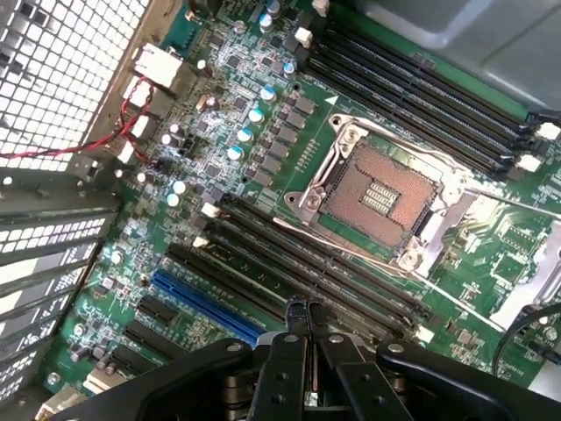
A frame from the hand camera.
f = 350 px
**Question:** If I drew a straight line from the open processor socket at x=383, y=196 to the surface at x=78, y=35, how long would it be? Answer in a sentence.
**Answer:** Measured point to point, the open processor socket at x=383, y=196 and the surface at x=78, y=35 are 180mm apart.

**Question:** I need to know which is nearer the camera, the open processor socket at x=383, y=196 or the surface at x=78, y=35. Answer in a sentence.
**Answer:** In the depth comparison of the open processor socket at x=383, y=196 and the surface at x=78, y=35, the closer one is the surface at x=78, y=35.

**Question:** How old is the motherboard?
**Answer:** I can't tell the motherboard's age from a photo.

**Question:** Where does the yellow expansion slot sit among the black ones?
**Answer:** There's no yellow slot to be seen; the one that stands out from the black ones is blue.

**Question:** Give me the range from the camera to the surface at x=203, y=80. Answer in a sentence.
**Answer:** In camera coordinates, the surface at x=203, y=80 has a depth of 220mm.

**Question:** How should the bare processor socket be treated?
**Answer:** Avoid touching its delicate contacts.

